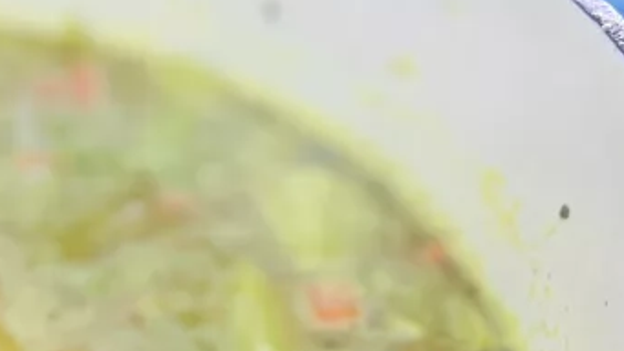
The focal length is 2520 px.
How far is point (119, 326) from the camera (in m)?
0.403
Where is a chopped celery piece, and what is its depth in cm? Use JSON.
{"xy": [319, 214], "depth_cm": 42.8}
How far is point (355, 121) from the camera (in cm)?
44.4
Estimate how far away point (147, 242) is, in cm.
42.6
